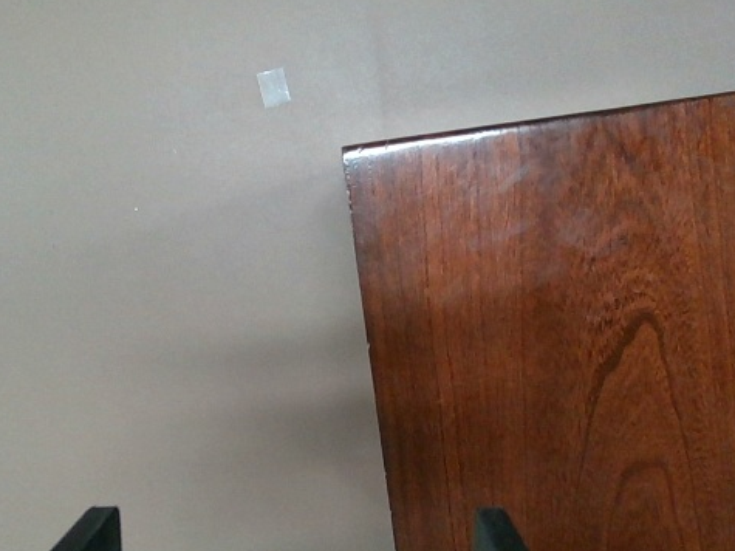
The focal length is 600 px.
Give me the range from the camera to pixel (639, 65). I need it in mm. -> 523 millimeters.
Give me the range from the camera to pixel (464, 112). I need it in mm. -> 526 millimeters.
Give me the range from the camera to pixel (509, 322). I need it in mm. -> 339 millimeters.
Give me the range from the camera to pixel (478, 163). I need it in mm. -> 329 millimeters.
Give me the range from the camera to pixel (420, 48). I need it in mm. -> 517 millimeters.
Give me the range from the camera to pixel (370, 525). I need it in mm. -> 573 millimeters.
